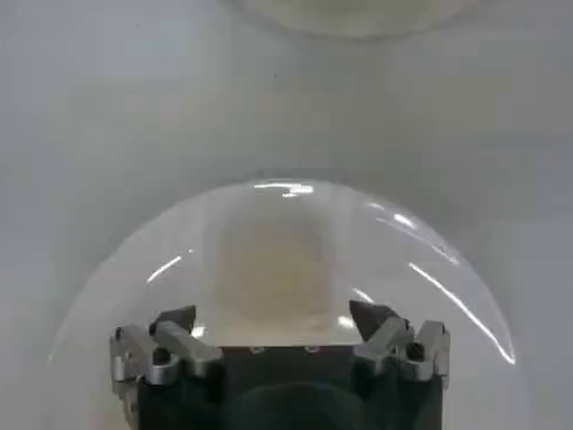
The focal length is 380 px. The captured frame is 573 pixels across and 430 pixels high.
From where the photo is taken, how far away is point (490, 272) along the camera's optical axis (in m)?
0.277

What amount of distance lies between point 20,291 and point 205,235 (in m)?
0.139

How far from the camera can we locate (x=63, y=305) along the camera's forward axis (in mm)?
249

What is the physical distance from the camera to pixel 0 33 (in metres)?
0.251

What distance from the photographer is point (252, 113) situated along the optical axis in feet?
0.872

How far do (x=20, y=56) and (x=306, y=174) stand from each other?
21.7 centimetres

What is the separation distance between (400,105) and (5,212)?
28.6 centimetres

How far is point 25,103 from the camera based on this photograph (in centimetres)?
25.1

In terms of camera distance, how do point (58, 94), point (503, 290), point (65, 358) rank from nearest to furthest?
1. point (65, 358)
2. point (58, 94)
3. point (503, 290)

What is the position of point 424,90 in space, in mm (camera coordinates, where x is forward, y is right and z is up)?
(277, 97, 88)

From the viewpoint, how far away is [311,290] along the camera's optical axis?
257mm

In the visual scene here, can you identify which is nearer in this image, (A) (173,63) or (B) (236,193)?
(B) (236,193)

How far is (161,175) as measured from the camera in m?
0.259

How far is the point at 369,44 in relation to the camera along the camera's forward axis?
0.902 ft

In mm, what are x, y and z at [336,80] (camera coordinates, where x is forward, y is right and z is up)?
(272, 35, 95)

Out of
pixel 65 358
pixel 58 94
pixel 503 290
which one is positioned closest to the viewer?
pixel 65 358

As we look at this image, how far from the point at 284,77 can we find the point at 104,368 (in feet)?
0.755

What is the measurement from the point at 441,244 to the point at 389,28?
0.501ft

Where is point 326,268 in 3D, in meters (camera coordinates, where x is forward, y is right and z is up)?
(0.255, 0.026, -0.035)

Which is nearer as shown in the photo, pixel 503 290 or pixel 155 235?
pixel 155 235

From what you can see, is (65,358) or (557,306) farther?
(557,306)

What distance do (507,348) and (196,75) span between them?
278 mm

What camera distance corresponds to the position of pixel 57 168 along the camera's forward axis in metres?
0.252
